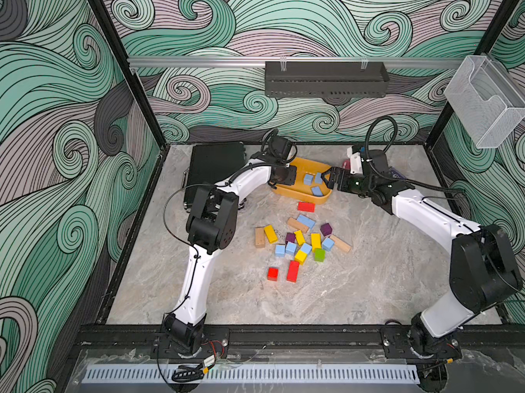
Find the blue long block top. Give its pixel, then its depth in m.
(306, 220), 0.980 m
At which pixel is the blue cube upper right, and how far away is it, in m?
(328, 243), 0.912 m
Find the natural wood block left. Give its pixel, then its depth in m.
(260, 234), 0.933 m
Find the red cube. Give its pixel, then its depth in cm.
(273, 273), 85.9 cm
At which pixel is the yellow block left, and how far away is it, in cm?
(269, 230), 96.1 cm
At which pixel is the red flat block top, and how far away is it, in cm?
(302, 207), 102.9 cm
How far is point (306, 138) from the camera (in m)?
1.254
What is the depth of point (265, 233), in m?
0.945
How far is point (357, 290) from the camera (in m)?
0.843
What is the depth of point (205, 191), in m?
0.596
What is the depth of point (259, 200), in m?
1.048
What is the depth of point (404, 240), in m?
0.946
